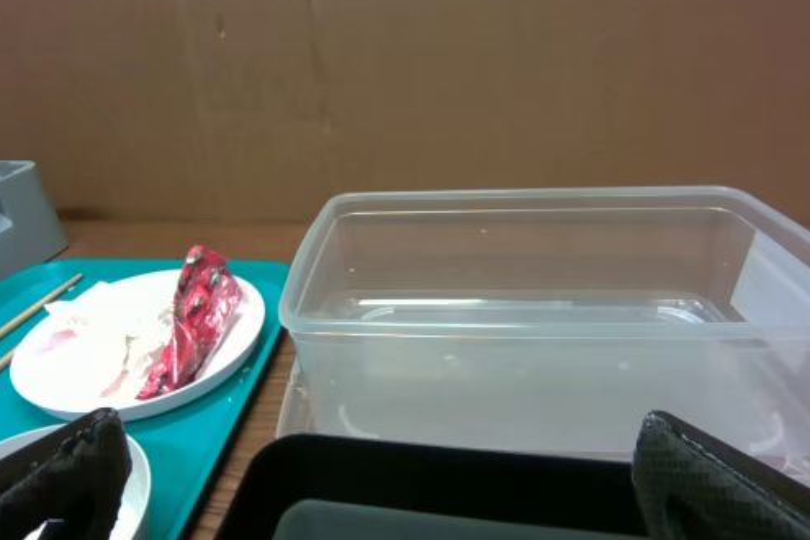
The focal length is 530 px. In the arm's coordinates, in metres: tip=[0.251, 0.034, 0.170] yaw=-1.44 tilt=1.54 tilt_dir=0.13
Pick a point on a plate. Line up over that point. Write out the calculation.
Plate: at (148, 287)
Going straight down, the gripper lands: below the image
Error right in the image ≈ -0.220 m
Error up in the image ≈ 0.343 m
Image right, in the arm's axes = (cos(yaw), sin(yaw)) = (cos(-1.44), sin(-1.44)) = (0.130, -0.991)
Image up, in the arm's axes = (-sin(yaw), cos(yaw)) = (0.991, 0.130)
Move = error right · image right + error up · image up = -0.220 · (0.130, -0.991) + 0.343 · (0.991, 0.130) = (0.311, 0.263) m
New position = tip + move = (0.251, 0.034) + (0.311, 0.263) = (0.562, 0.297) m
Length of the move = √(0.311² + 0.263²) = 0.407 m
Lined up before moving (within 0.02 m)? 0.407 ≥ 0.02, so no
